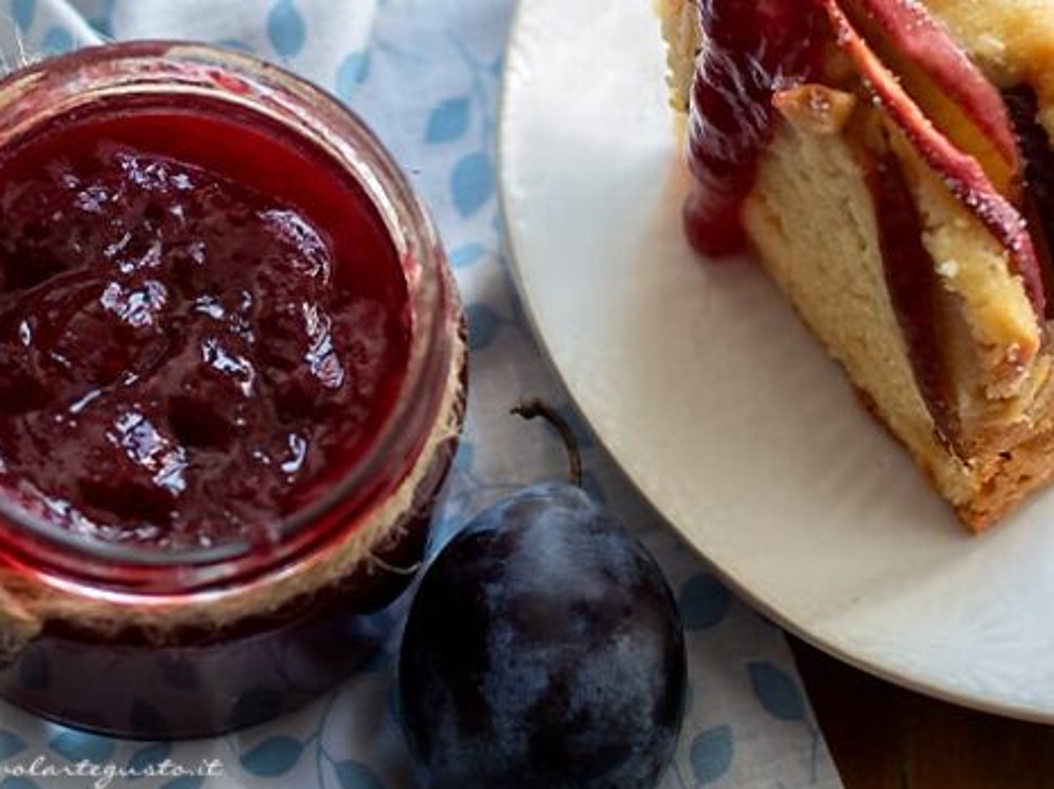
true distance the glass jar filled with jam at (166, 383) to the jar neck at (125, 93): 4.4 cm.
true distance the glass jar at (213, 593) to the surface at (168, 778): 6.2 cm.
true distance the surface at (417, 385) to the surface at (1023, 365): 9.1 cm.
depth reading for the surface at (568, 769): 42.0 cm.
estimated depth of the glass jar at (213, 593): 39.3 cm.
